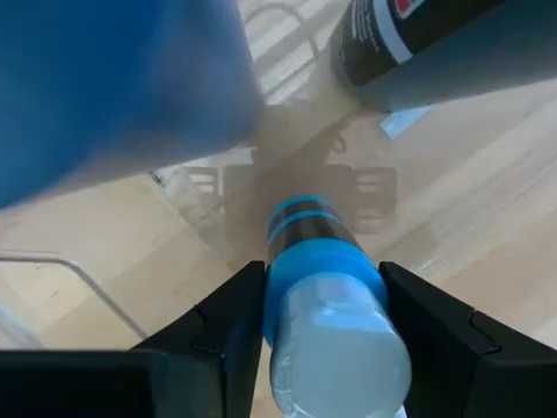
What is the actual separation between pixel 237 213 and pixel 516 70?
123 mm

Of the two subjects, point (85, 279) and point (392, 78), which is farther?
point (85, 279)

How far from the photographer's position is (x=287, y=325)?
0.235ft

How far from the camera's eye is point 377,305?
75mm

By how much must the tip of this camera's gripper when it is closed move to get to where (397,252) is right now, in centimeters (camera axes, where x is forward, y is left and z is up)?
(6.9, -4.5, -0.1)

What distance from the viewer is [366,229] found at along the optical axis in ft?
0.58

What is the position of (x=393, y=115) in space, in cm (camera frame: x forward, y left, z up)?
(16.6, -5.1, 4.2)

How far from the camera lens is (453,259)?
0.18 meters

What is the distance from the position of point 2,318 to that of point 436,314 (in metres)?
0.20

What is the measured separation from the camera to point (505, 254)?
178 mm

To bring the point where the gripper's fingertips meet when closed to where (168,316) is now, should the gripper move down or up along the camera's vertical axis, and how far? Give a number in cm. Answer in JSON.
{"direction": "down", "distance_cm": 3.2}

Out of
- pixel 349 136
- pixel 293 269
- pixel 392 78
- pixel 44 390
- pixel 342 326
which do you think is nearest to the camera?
pixel 44 390

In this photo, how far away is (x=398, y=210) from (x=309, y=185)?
0.04 m

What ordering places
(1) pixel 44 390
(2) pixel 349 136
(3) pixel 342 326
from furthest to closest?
(2) pixel 349 136, (3) pixel 342 326, (1) pixel 44 390

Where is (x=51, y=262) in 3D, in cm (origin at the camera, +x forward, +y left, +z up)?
(17.6, 10.6, -2.5)

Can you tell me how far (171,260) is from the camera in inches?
6.97

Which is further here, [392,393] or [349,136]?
[349,136]

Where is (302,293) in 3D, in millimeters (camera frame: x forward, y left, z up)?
(80, -5, -18)

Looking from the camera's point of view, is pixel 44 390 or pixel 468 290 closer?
pixel 44 390

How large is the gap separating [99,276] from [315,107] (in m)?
0.13

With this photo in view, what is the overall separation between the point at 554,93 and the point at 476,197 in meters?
0.06

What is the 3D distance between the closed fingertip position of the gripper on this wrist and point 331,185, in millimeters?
71

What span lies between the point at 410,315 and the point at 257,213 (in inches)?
4.07

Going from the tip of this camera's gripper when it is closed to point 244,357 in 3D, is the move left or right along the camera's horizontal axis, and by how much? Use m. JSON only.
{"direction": "left", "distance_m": 0.019}

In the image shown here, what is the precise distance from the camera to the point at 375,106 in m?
0.16

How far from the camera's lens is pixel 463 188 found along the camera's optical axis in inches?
6.80

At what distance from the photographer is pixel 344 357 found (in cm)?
6.8
